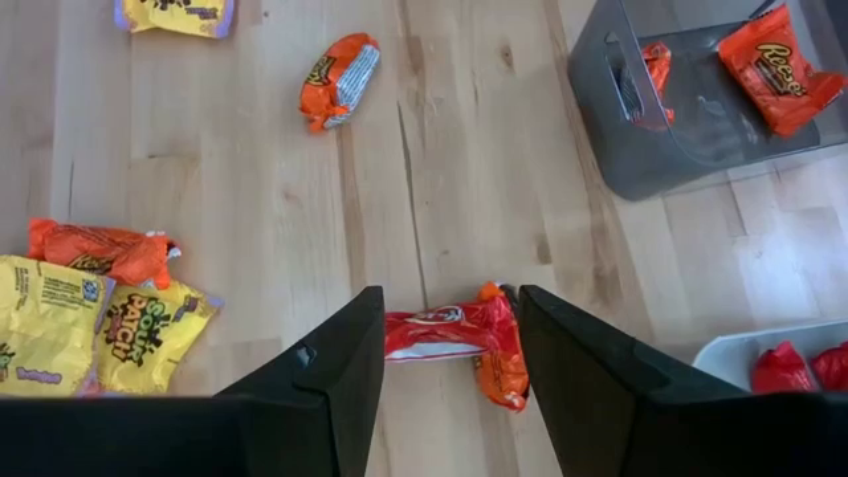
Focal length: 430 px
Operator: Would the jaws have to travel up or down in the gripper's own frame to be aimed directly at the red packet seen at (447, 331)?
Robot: down
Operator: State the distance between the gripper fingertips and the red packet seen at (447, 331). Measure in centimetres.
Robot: 13.8
